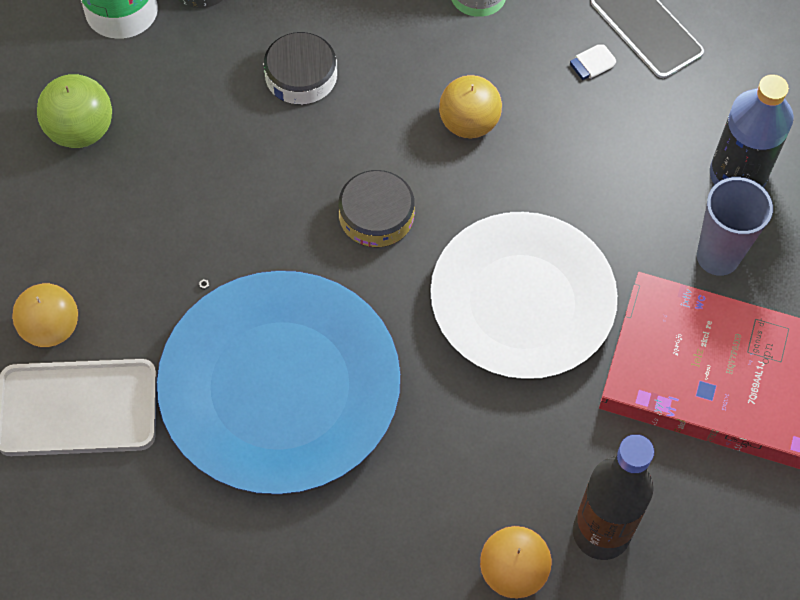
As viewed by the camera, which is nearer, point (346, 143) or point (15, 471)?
point (15, 471)

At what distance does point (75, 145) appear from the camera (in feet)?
5.53

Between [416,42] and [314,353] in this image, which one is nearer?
[314,353]

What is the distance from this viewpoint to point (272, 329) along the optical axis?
161.5 centimetres

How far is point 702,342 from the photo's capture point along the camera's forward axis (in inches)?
62.33

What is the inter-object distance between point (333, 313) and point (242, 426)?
160mm

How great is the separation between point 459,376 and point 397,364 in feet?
0.23

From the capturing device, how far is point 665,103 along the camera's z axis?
1.76 m

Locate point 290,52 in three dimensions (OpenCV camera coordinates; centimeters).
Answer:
(-12.8, -29.0, 174.2)

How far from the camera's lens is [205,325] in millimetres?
1605

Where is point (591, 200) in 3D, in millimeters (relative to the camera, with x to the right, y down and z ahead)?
(219, -114, 1697)

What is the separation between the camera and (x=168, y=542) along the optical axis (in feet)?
4.95

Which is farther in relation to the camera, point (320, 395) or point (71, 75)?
point (71, 75)

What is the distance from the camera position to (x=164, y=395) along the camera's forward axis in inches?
61.45

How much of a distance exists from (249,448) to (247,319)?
14.9 cm

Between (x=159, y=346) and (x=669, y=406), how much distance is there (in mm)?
548

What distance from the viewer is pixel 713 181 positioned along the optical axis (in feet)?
5.60
